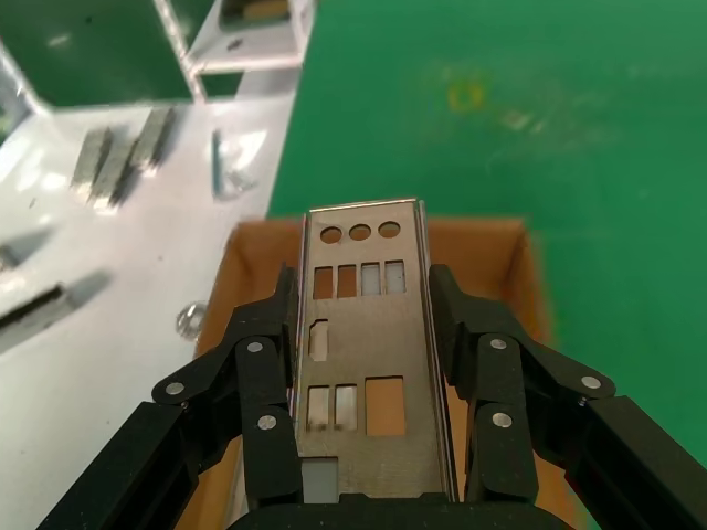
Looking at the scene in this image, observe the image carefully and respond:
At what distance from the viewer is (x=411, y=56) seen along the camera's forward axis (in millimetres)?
496

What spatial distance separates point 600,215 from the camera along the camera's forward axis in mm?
355

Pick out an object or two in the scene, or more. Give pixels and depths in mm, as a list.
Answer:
- plate (365,364): 147 mm
- box (249,260): 321 mm

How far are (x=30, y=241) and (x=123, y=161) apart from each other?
14.8cm

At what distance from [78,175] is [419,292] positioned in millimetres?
586

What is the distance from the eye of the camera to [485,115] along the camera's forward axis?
1.415ft

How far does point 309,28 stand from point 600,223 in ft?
1.365

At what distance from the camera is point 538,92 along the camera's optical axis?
17.41 inches

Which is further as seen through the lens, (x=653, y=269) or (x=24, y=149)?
(x=24, y=149)

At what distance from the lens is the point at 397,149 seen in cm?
41.8

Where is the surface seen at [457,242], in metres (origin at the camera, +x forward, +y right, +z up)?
(0.300, 0.064, 0.014)

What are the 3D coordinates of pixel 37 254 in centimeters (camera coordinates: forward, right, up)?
(54.3, -37.0, 1.2)

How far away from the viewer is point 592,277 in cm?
32.7

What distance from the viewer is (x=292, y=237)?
0.311 m

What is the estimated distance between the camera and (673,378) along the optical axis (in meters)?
0.282

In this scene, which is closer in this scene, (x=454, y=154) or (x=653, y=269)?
(x=653, y=269)

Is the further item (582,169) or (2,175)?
(2,175)
